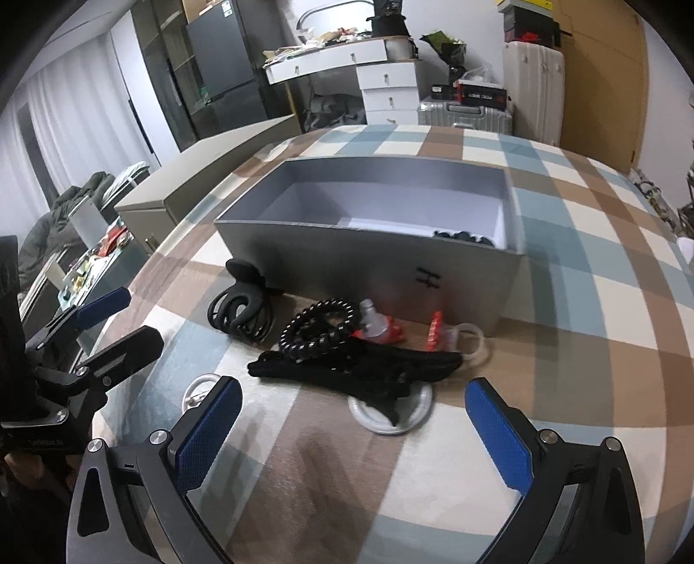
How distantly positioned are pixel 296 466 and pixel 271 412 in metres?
0.035

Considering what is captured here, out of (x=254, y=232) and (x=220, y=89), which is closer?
(x=254, y=232)

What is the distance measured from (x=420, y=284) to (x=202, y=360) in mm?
155

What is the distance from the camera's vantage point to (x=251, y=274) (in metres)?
0.159

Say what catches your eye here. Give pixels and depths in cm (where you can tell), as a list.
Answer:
- black hair clip (373,369): 13.0 cm
- clear ring (471,343)
- black beaded bracelet (321,330)
- round badge (417,412): 12.4 cm
- grey open box (373,256): 13.5 cm

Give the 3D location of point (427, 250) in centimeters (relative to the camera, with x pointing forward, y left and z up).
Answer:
(11.9, -3.3, 2.4)

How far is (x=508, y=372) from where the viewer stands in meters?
0.128

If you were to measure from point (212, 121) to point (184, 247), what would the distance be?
7.389 feet

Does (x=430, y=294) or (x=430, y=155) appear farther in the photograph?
(x=430, y=155)

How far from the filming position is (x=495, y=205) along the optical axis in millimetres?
174

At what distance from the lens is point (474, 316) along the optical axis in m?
0.140

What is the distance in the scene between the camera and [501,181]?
0.505 feet

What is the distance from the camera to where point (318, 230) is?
134 millimetres

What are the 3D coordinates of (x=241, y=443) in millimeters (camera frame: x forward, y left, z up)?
(126, 64, -81)

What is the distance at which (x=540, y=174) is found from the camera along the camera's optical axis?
26.4cm

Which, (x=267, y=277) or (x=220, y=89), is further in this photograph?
(x=220, y=89)

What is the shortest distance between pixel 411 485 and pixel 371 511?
0.076ft

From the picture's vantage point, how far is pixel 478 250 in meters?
0.107
